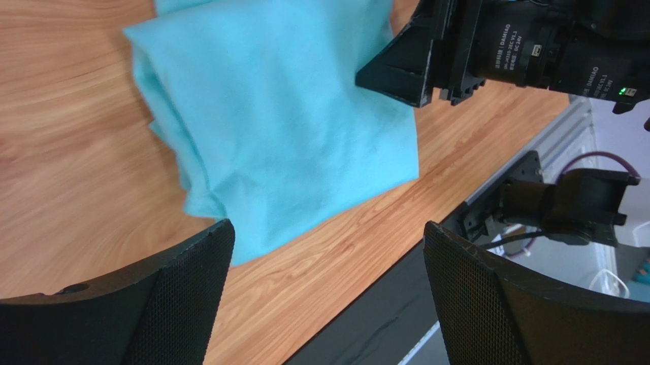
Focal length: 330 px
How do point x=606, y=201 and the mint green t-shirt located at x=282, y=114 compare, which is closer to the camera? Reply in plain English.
From the camera's viewpoint, the closer of point x=606, y=201 and the mint green t-shirt located at x=282, y=114 is the mint green t-shirt located at x=282, y=114.
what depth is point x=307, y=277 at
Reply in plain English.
From the lens, point x=307, y=277 is about 33.1 centimetres away.
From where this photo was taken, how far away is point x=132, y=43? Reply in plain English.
Relative to the camera, point x=132, y=43 sits at a depth of 22.6 centimetres.
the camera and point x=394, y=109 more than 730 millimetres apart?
No
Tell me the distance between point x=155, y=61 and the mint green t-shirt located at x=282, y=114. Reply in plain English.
The actual distance between point x=155, y=61 and the mint green t-shirt located at x=282, y=114 is close to 10.1 centimetres.
